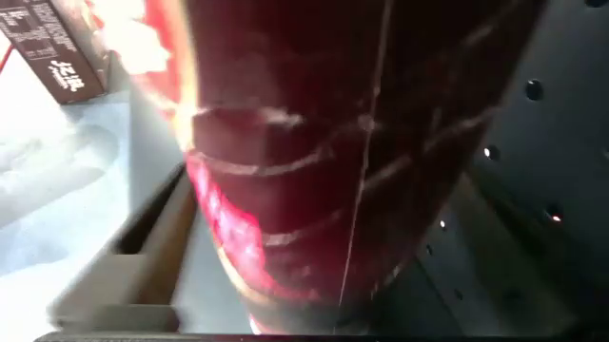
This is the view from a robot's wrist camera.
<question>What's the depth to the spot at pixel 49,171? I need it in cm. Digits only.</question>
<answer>23.7</answer>
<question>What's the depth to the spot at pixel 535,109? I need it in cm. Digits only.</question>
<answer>8.4</answer>
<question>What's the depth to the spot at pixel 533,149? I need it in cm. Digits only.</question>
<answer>8.9</answer>
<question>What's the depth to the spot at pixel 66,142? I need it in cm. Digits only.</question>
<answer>25.6</answer>
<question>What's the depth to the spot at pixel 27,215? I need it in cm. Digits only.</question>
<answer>21.2</answer>
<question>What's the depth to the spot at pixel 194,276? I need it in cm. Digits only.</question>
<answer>18.2</answer>
